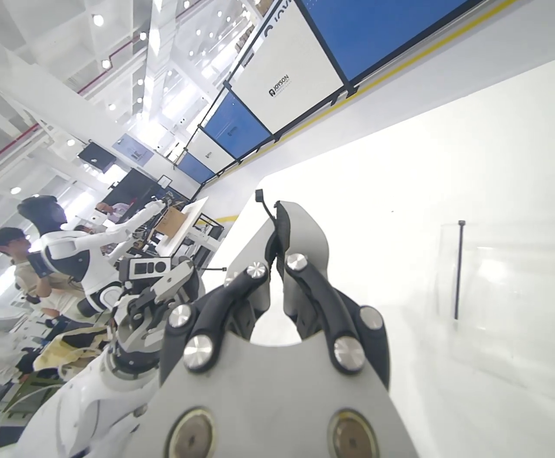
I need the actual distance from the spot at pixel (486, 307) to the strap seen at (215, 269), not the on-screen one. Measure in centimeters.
57.7
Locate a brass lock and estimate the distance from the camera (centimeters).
Not in this picture
